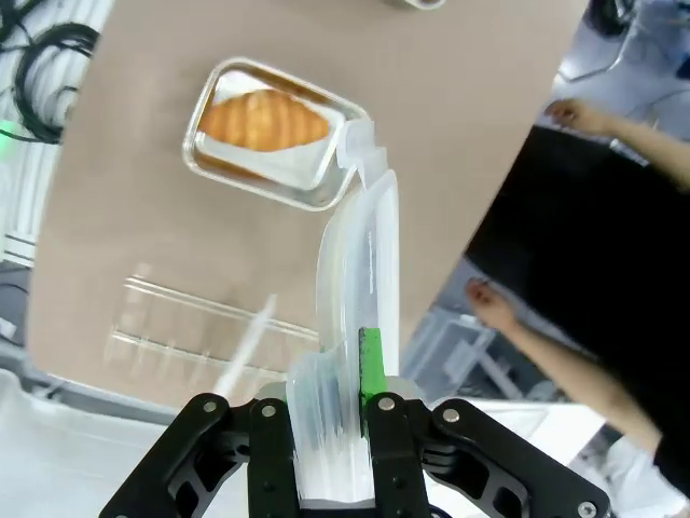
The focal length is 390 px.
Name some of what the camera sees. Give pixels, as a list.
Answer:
- clear white-rimmed lid (358, 283)

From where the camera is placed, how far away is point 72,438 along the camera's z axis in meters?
1.221

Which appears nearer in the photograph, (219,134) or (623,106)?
(219,134)

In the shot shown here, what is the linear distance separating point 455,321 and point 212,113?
1.723 m

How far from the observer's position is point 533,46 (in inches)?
19.31

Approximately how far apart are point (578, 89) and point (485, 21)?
157.5 cm

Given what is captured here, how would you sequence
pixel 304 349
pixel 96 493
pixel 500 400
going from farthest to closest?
pixel 96 493 > pixel 500 400 > pixel 304 349

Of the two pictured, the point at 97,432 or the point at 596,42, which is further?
the point at 596,42

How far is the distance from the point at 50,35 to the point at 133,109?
0.252 meters

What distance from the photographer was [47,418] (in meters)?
1.210

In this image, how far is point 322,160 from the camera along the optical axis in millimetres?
473

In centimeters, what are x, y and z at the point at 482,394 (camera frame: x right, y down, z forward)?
(80.8, 74.8, 213.6)

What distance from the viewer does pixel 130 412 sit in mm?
1519

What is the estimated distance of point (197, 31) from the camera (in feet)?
1.177

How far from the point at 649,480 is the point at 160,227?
2852mm

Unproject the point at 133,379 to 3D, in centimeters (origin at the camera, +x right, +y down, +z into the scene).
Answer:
(-32.1, 17.0, 51.9)

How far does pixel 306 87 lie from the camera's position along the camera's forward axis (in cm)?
38.5

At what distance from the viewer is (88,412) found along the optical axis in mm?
1360
